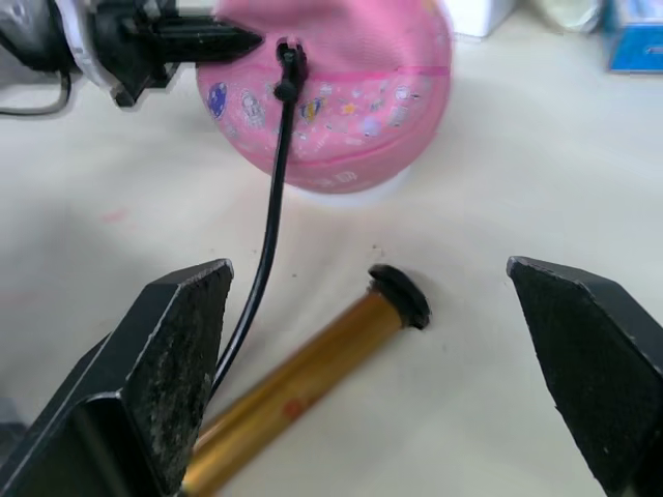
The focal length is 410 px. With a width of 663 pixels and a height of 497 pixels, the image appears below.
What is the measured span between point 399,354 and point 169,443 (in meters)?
0.189

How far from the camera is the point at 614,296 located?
72 millimetres

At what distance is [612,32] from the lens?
380 mm

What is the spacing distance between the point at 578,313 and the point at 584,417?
1.9 centimetres

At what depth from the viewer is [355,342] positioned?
22.2cm

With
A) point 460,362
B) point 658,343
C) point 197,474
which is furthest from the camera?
point 460,362

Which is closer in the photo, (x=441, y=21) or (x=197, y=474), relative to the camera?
(x=197, y=474)

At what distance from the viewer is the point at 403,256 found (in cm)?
28.3

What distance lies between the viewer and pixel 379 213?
1.018 feet

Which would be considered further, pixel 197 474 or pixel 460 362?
pixel 460 362

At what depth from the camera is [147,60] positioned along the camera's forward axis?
271 mm

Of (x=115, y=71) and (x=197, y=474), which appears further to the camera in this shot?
(x=115, y=71)

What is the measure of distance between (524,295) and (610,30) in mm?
429

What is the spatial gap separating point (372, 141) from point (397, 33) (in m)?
0.057

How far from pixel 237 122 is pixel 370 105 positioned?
9.0 cm

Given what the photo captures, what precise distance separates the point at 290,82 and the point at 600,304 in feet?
0.699

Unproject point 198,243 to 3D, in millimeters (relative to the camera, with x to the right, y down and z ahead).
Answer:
(-104, -1, 316)

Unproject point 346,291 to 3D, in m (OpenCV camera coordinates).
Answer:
(0.010, 0.031, 0.271)

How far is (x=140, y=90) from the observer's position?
0.944ft

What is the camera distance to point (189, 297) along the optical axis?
75 millimetres

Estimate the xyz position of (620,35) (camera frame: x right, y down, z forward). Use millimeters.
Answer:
(258, -188, 358)

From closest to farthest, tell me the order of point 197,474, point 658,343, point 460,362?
point 658,343
point 197,474
point 460,362

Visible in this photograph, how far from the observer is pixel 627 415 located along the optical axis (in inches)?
2.49
